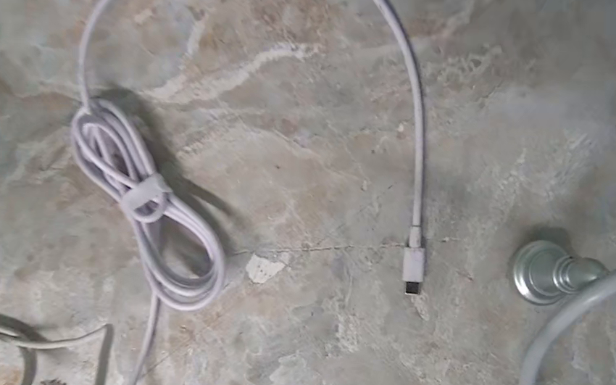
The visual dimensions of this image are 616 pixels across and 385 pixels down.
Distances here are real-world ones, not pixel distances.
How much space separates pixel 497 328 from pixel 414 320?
0.041 metres

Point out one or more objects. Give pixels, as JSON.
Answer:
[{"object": "lilac charging cable", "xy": [144, 202]}]

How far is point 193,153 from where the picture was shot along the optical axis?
0.269 meters

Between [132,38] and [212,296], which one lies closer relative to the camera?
[212,296]

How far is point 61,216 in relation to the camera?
0.890ft

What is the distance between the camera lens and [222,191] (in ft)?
0.877

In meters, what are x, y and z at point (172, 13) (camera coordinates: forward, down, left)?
(0.275, -0.090, 0.075)

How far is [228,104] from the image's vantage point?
27.0 cm

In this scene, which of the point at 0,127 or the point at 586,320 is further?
the point at 0,127

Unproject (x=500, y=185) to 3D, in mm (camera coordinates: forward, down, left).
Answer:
(259, -1, -96)

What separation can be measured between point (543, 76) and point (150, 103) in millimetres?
204

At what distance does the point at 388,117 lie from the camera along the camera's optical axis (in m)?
0.265

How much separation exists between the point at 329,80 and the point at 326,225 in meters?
0.071

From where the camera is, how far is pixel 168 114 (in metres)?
0.272

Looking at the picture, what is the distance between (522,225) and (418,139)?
0.066m

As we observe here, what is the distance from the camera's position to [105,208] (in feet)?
0.886

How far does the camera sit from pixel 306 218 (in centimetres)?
26.4
